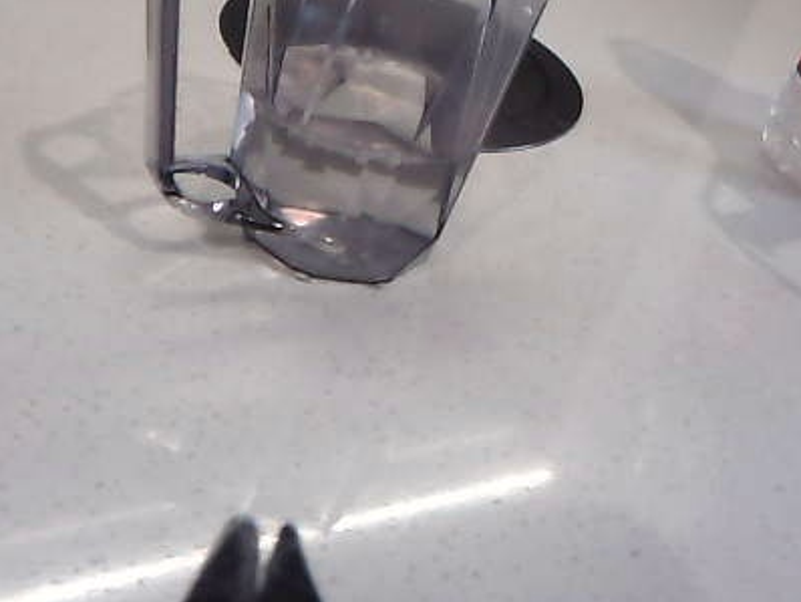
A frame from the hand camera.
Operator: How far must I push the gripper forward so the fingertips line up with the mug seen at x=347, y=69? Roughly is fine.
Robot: 16 centimeters
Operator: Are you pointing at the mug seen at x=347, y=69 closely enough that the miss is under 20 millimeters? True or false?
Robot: True
